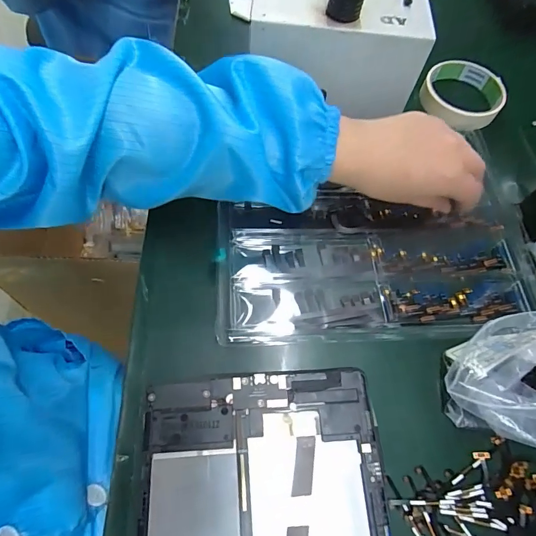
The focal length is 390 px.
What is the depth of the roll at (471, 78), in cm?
42.9
